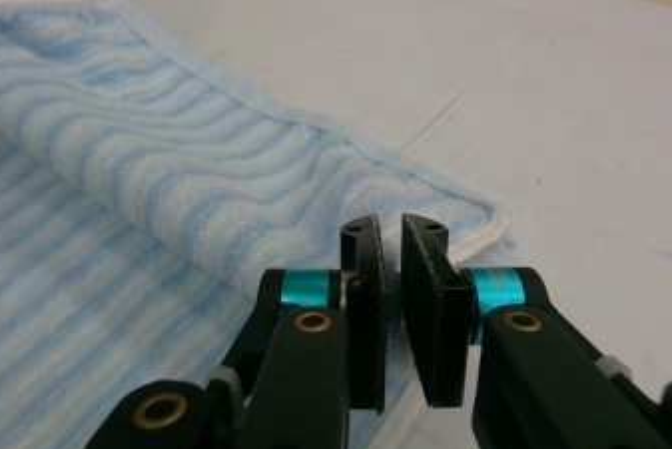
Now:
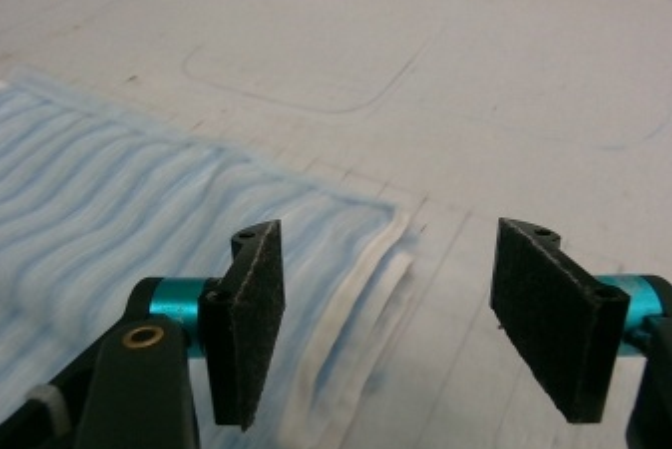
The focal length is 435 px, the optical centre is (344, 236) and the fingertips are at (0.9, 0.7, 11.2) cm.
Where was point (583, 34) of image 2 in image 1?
[654, 98]
